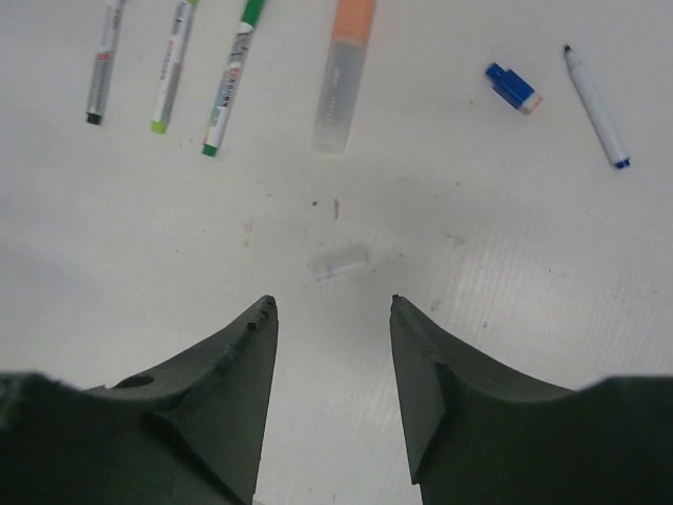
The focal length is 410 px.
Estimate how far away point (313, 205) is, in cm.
29.9
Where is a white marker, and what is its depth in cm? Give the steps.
Location: (613, 144)
Edge pixels: (566, 45), (624, 168)
Apparent size = sqrt((624 - 566)^2 + (168 - 45)^2) = 136 px
True size: about 8.8 cm
Depth = focal length * true size / apparent size = 410 * 8.8 / 136 = 26.5 cm
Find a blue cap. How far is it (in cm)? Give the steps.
Location: (510, 86)
Edge pixels: (489, 67), (526, 100)
Apparent size = sqrt((526 - 489)^2 + (100 - 67)^2) = 50 px
True size: about 3.3 cm
Depth = focal length * true size / apparent size = 410 * 3.3 / 50 = 27.1 cm
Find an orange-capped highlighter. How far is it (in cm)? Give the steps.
Location: (353, 18)
Edge pixels: (325, 71), (360, 78)
Apparent size = sqrt((360 - 325)^2 + (78 - 71)^2) = 36 px
True size: about 2.5 cm
Depth = focal length * true size / apparent size = 410 * 2.5 / 36 = 28.5 cm
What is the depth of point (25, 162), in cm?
34.2
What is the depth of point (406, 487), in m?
0.292
